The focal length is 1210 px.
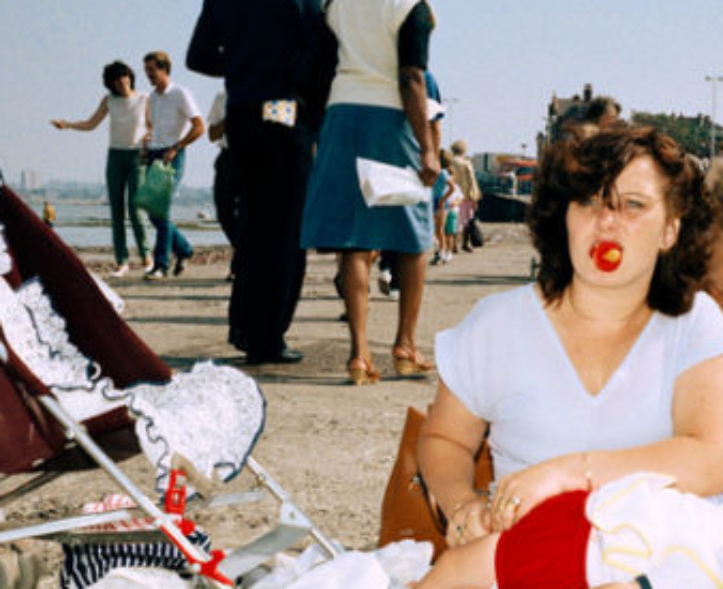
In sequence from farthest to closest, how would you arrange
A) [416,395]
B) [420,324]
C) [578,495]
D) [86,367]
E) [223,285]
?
[223,285] > [420,324] > [416,395] > [86,367] > [578,495]

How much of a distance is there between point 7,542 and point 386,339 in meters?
4.92

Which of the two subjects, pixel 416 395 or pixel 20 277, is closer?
pixel 20 277

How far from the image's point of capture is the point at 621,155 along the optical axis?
2.34 meters

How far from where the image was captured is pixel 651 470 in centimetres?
225

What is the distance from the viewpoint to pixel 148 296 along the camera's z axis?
9238 millimetres

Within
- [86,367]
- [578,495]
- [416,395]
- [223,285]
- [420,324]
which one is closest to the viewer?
[578,495]

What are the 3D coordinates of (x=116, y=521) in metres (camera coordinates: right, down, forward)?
(-0.51, 0.47, 2.51)

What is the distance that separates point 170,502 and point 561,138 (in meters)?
1.12

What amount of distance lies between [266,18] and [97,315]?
3190 mm

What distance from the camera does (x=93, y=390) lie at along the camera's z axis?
2.45m

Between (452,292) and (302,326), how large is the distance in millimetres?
3487

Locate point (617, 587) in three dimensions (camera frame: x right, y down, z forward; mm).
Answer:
(433, 496, 2001)

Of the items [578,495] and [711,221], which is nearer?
[578,495]

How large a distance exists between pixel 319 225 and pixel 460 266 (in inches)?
397

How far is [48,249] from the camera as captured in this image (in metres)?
2.72

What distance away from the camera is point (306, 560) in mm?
2695

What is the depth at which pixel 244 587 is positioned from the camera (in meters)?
2.62

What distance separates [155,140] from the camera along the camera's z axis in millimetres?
10510

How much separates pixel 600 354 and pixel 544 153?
0.45 m

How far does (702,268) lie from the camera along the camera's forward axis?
8.15ft

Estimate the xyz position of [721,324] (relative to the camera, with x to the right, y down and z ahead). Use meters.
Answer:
(0.73, 0.06, 2.44)

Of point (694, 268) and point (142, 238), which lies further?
point (142, 238)
